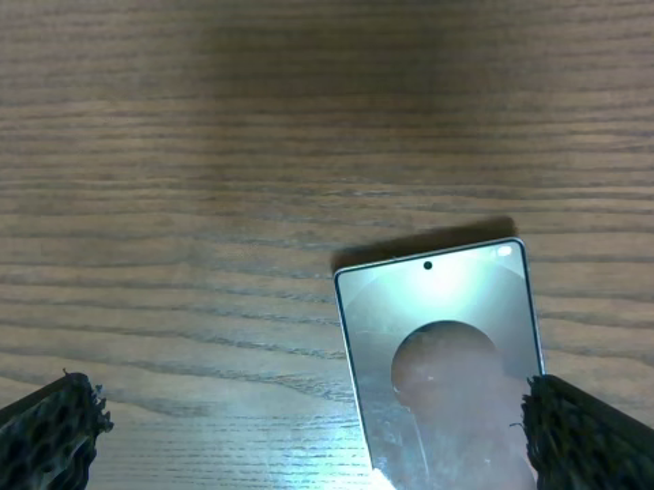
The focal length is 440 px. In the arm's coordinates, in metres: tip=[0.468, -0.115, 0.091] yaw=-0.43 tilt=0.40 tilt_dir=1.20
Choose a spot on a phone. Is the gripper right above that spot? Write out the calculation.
Phone: at (436, 312)
Going straight down, the gripper lands at: (309, 313)
Gap right in the image ≈ 0.052 m
Gap up in the image ≈ 0.003 m
Image right, in the arm's axes = (cos(yaw), sin(yaw)) = (cos(-0.43), sin(-0.43)) = (0.909, -0.417)
Image up, in the arm's axes = (-sin(yaw), cos(yaw)) = (0.417, 0.909)
Move = gap right × image right + gap up × image up = 0.052 × (0.909, -0.417) + 0.003 × (0.417, 0.909) = (0.049, -0.019) m
Goal = tip + move = (0.468, -0.115) + (0.049, -0.019) = (0.517, -0.134) m
Length of the move = √(0.049² + (-0.019)²) = 0.053 m
Lined up (within 0.02 m)? 0.053 ≥ 0.02, so no
